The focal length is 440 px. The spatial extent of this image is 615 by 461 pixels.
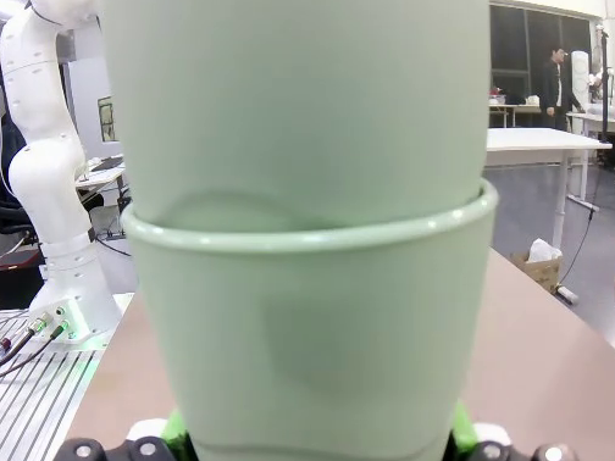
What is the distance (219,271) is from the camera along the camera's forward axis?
63 millimetres

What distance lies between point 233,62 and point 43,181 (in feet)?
2.420

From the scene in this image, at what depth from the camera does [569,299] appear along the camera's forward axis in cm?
213.8

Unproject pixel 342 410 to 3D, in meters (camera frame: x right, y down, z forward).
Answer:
(0.006, 0.031, 0.070)

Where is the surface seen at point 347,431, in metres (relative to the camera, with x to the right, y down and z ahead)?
(0.007, 0.036, 0.072)

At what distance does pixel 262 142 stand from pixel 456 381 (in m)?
0.059

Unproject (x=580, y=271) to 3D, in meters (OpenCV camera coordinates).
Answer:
(1.790, 0.249, 2.464)

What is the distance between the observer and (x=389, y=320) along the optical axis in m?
0.065

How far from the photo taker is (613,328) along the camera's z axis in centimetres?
183.5

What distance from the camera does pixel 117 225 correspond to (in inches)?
98.78

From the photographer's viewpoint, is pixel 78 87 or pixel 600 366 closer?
pixel 600 366

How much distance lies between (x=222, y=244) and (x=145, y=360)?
0.491 metres

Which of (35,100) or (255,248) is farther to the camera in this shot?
(35,100)

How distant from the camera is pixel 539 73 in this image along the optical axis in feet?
19.956

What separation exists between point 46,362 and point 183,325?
84.5 centimetres

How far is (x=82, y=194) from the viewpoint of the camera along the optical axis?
2.450 meters

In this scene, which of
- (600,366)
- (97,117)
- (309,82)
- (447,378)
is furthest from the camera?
(97,117)

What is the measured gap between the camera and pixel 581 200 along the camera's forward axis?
372.1cm

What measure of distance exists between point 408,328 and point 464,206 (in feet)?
0.070

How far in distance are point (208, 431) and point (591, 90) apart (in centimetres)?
579.4

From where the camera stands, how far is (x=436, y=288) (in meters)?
0.066

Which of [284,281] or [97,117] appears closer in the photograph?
[284,281]

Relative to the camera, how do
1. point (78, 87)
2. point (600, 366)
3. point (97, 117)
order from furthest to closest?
point (78, 87), point (97, 117), point (600, 366)
